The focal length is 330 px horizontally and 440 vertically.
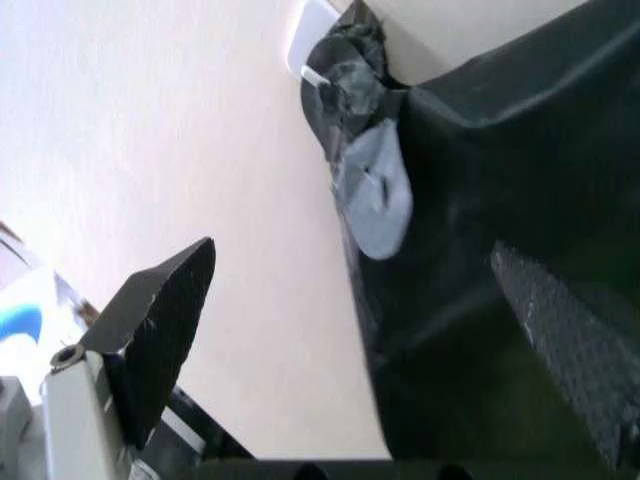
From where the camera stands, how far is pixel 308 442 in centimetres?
56.1

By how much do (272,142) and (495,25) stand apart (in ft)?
0.619

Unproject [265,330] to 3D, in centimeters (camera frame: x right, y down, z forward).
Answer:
(-7.0, 9.4, 45.7)

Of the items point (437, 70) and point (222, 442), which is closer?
point (437, 70)

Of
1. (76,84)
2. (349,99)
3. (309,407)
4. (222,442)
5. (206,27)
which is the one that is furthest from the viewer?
(222,442)

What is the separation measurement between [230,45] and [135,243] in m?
0.310

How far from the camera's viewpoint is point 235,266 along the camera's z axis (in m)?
0.415

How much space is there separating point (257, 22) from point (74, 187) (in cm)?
38.1

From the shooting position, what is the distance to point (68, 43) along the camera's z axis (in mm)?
348

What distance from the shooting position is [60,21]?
1.105 feet

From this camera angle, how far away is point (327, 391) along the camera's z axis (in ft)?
1.528

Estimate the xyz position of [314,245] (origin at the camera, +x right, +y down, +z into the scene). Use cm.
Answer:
(-0.1, 0.3, 34.9)

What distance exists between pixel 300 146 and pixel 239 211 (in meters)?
0.108

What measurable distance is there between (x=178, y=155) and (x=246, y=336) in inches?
8.70

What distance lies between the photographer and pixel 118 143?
393mm

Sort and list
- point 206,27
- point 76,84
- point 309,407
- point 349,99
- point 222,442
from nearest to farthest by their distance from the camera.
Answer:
point 349,99 → point 206,27 → point 76,84 → point 309,407 → point 222,442

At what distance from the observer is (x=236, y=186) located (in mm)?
350

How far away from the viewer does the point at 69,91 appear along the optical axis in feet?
1.248

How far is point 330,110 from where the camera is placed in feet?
0.676

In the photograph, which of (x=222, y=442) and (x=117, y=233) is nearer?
(x=117, y=233)

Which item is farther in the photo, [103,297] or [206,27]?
[103,297]

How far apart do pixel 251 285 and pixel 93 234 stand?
292 mm

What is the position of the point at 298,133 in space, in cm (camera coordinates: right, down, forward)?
(-1.5, -7.2, 29.2)
